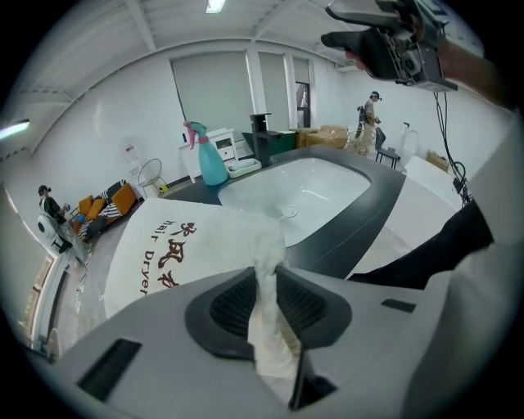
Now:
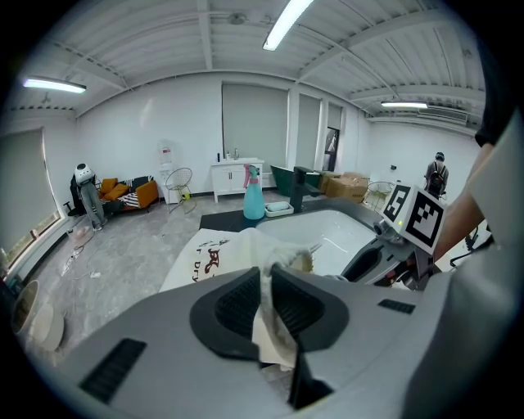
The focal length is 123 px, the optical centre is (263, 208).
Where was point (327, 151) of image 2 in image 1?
[299, 108]
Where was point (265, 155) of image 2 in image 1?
[234, 122]
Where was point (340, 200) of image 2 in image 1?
[316, 148]
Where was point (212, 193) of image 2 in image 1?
[188, 177]
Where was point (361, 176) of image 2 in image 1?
[339, 127]
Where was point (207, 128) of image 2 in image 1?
[165, 111]
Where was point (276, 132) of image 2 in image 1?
[240, 96]
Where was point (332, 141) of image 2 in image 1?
[303, 97]
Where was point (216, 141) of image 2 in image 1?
[178, 122]
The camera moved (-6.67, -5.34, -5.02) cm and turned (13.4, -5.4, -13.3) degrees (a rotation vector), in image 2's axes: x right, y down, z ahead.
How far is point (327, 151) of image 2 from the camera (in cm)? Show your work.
Same point in image 1: (299, 108)
Lens distortion: too large to triangulate
Depth ~ 349.5 cm
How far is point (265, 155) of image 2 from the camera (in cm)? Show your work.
Same point in image 1: (234, 122)
Lens distortion: too large to triangulate
Depth ~ 282.6 cm
